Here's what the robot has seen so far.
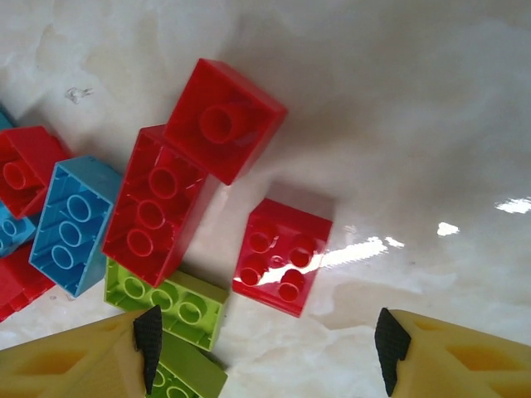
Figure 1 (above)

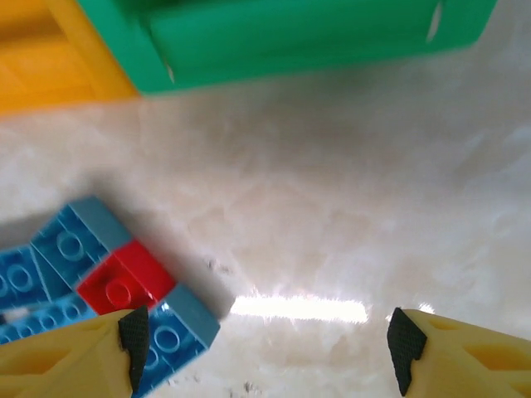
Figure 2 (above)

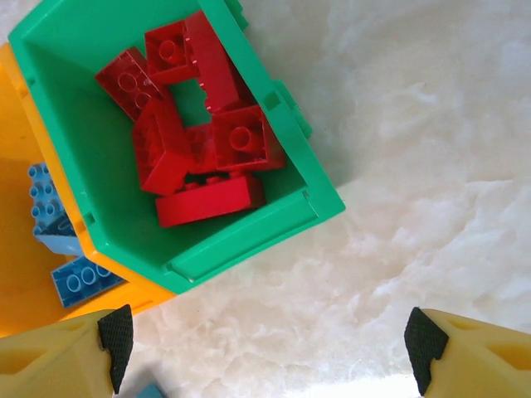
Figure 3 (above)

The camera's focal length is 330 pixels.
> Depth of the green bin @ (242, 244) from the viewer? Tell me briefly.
Depth: 18.9 centimeters.
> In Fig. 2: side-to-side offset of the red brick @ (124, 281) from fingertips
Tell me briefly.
I'd say 6.7 centimeters to the left.
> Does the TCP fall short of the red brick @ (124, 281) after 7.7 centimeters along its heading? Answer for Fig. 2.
Nope
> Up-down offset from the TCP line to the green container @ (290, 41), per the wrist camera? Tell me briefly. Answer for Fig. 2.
Go 7.4 centimeters up.
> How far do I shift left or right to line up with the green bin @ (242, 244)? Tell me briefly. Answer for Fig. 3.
About 1.4 centimeters to the left, I think.
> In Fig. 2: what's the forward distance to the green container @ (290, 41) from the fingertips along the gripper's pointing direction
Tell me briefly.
Close to 5.2 centimeters.
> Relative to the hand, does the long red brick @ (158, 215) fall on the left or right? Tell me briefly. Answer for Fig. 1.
That's left.
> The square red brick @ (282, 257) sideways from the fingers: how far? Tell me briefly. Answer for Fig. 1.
My estimate is 0.6 centimeters to the right.
